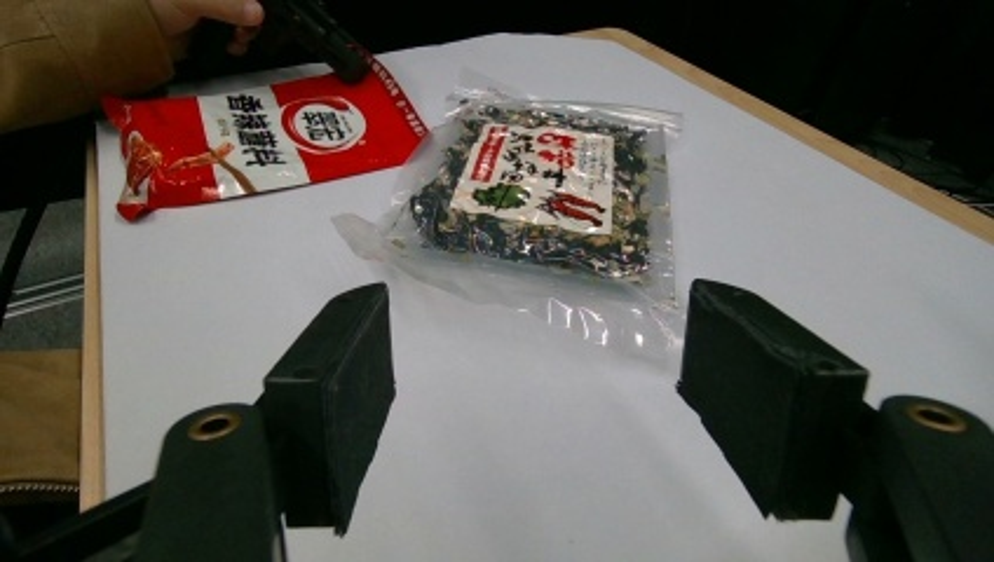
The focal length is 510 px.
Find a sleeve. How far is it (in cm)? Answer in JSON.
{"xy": [85, 50], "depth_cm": 36.3}
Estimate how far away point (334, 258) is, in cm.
30.1
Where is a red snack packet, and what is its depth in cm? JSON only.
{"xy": [315, 129], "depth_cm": 39.9}
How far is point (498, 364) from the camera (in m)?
0.251
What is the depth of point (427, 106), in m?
0.441
